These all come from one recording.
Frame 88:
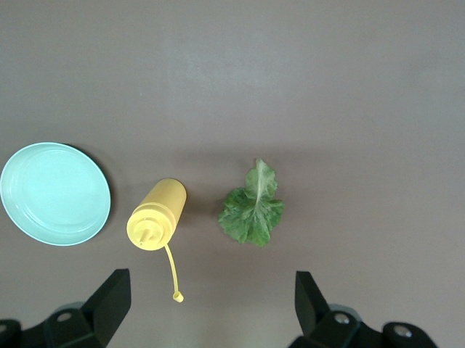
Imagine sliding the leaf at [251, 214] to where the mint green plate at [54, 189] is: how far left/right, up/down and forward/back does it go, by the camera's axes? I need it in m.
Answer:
0.373 m left, then 0.048 m up, then 0.006 m back
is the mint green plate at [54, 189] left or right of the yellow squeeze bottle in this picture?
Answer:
Left
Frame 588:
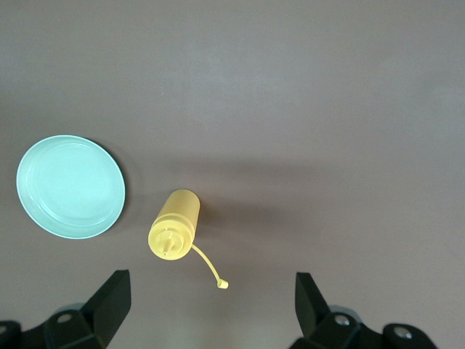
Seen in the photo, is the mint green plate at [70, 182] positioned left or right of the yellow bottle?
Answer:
Left
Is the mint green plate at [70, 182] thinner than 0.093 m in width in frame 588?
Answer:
No
